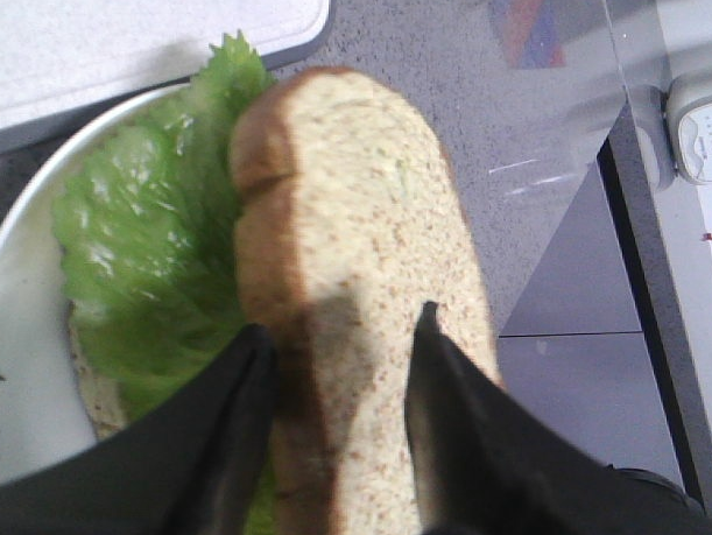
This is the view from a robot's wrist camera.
The surface at x=32, y=40 and the surface at x=378, y=387: distance (metres)? No need to be exact. Just the number. 0.12
Of the surface at x=378, y=387 and the surface at x=566, y=258, which lies nearer to the camera? surface at x=378, y=387
Which one's further back, the surface at x=206, y=471 or the surface at x=1, y=122? surface at x=1, y=122
How far into the scene is the surface at x=32, y=40, counting from the camera (metres)? No need to be exact. Just the number. 0.14
How much distance separates the camera from the surface at x=90, y=329 (metres)? No need to be exact. Just the number. 0.13
Looking at this photo, what's the depth of the surface at x=106, y=280 (metres)? No need to be exact. Just the number. 0.13
Estimate how far the surface at x=566, y=258 lies from the surface at x=1, y=122 in the physical scene. In metres, please. No need to be exact. Just the number. 1.01
